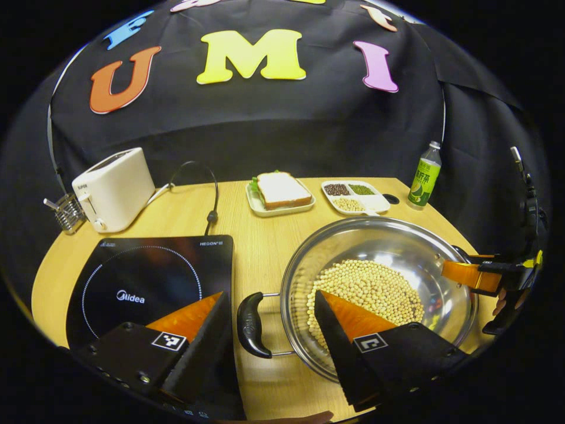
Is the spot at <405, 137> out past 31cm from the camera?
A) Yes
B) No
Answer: A)
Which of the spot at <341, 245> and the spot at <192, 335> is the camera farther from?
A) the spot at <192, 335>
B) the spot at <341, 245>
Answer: B)
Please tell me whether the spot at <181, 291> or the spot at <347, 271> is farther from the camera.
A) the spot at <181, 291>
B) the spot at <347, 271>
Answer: B)
